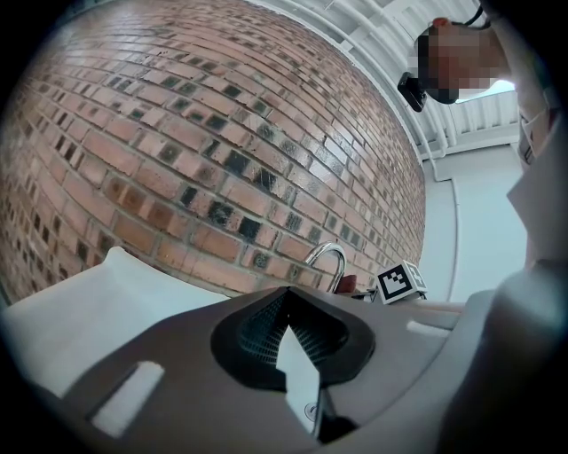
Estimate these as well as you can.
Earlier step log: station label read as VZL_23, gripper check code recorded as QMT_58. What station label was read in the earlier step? The station label was read as VZL_23.
What is the depth value of the spot at column 320, row 193? Answer in a sentence. The depth of the spot at column 320, row 193 is 39.0 cm.
camera to the spot at column 192, row 222 distance pls
Answer in a sentence. Seen from the camera, the spot at column 192, row 222 lies at a depth of 24.7 cm.
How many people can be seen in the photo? One
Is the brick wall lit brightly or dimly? Brightly
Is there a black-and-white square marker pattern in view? Yes, there is one.
Camera distance of the faucet at pixel column 341, row 258? Answer in a sentence. The distance from the camera to the faucet at pixel column 341, row 258 is 32.1 cm.
